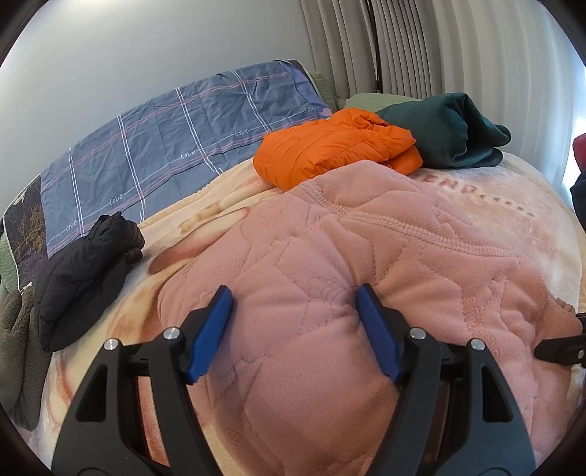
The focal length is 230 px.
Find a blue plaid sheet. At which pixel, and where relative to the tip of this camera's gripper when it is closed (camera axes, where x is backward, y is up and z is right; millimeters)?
[175, 146], offset (-687, 403, -497)

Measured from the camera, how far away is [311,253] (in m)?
0.13

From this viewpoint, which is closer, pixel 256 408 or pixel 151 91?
pixel 256 408

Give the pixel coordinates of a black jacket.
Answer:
(84,271)

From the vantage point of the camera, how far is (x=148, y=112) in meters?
0.77

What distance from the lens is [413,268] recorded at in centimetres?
11.0

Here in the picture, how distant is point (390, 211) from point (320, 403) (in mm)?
118

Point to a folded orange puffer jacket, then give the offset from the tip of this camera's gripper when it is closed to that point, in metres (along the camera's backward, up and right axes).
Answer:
[336, 146], offset (-0.162, 0.155, 0.062)

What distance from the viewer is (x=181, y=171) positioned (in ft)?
2.61

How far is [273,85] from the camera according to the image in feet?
3.20

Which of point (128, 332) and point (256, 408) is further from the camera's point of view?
point (128, 332)

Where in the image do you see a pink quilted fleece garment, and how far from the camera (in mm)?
(366, 263), 124 mm

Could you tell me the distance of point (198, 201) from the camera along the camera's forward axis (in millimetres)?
578

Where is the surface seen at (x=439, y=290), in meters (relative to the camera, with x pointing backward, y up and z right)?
(-0.095, -0.030, 0.076)

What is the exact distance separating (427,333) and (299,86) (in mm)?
1252

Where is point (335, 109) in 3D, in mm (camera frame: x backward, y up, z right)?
(-1208, 748, 261)

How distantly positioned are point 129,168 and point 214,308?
964mm

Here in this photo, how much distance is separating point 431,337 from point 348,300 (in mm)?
51

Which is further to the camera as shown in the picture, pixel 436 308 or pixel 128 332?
pixel 128 332

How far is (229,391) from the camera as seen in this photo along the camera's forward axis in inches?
3.27

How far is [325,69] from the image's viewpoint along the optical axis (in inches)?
48.99

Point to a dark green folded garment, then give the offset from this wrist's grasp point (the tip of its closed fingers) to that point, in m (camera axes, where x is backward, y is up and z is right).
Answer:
(450, 128), offset (-0.138, 0.203, 0.256)
